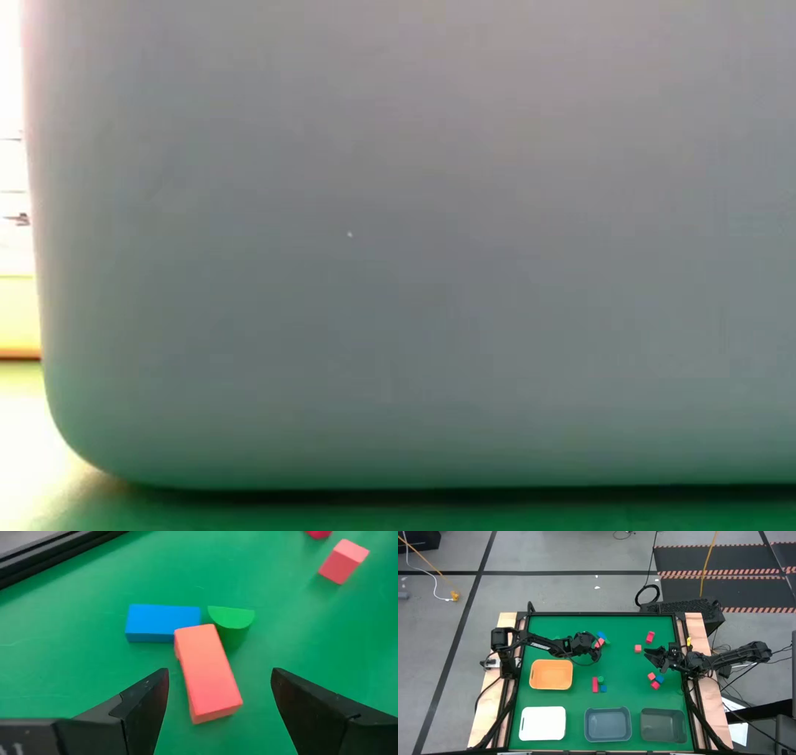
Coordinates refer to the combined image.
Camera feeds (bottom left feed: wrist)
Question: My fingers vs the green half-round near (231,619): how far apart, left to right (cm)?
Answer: right: 1.3cm

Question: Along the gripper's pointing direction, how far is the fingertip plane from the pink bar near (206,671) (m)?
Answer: 0.021m

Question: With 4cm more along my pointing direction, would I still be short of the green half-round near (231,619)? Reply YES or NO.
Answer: YES

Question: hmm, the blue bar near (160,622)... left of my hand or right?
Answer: left

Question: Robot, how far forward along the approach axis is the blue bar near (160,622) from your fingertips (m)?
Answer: 0.066m

